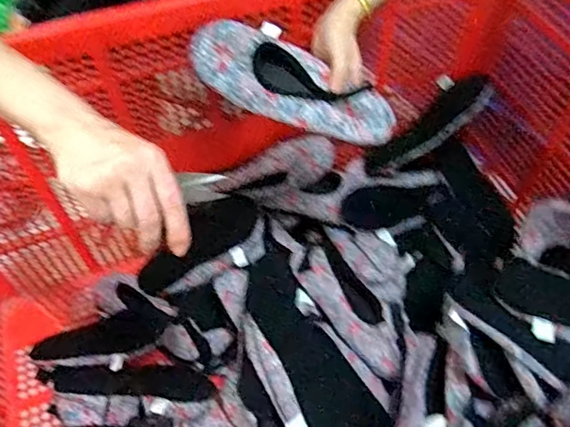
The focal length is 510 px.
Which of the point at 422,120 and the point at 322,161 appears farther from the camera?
the point at 422,120

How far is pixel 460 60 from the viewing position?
0.94 m

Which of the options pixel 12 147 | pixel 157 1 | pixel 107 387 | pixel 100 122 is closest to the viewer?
pixel 100 122

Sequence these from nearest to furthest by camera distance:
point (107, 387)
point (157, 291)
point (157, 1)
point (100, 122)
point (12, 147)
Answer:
point (100, 122)
point (157, 1)
point (12, 147)
point (107, 387)
point (157, 291)

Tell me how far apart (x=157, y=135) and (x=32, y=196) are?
22.6cm

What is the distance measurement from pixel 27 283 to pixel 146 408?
35.6 centimetres

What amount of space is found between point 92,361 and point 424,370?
0.55 metres

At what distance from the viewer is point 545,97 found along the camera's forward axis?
85.4 centimetres

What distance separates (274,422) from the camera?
74.4 centimetres

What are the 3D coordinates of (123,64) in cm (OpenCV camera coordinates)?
(-22.3, -20.6, 70.5)

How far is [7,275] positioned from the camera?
0.93m

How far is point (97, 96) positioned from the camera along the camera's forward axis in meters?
0.73

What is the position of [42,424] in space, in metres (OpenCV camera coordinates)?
(-0.406, 0.352, 0.853)

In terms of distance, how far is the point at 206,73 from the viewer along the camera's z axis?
64.6 cm

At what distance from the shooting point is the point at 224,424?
804mm

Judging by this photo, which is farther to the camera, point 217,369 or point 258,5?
point 217,369

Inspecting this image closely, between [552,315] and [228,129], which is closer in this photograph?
[552,315]

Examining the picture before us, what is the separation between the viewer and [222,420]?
31.90 inches

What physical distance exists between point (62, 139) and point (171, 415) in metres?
0.55

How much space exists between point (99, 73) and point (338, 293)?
49.5cm

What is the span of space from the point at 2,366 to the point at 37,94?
0.67 metres

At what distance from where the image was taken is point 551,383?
62.8 centimetres

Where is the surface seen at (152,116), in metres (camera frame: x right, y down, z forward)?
(-0.206, -0.151, 0.795)
